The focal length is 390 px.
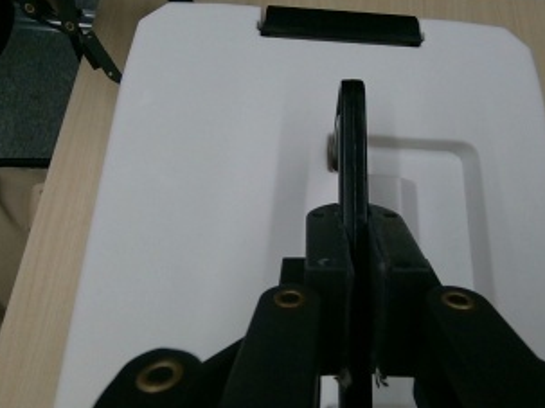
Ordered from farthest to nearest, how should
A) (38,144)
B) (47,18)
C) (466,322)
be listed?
(38,144), (47,18), (466,322)

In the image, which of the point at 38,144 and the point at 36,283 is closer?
the point at 36,283

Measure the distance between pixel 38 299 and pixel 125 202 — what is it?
0.184 m

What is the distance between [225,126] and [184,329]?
3.46 inches

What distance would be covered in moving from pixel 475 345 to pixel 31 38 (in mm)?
1501

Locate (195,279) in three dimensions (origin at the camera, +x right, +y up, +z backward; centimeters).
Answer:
(-3.0, -3.0, -15.8)

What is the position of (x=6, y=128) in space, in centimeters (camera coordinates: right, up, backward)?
(-71.9, 20.6, -113.4)

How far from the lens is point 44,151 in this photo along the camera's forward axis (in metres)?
1.104

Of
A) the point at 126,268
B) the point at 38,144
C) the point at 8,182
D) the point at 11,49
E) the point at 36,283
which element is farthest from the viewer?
the point at 11,49

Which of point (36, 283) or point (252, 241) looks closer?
point (252, 241)

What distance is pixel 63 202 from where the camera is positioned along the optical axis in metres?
0.329

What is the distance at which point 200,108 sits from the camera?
0.182 metres

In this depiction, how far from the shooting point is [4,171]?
0.441 m

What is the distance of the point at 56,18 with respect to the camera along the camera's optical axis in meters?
0.279

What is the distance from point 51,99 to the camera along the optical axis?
116.5cm

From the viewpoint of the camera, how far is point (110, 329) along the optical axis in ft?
0.484

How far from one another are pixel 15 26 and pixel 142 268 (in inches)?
56.58

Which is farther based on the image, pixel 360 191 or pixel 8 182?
pixel 8 182

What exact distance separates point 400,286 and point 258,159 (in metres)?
0.112

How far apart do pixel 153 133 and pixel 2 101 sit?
1237mm

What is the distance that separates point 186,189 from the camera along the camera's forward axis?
17.1cm

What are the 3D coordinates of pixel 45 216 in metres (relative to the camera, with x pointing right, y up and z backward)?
(-0.177, -0.010, -0.325)

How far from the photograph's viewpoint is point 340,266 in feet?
0.249
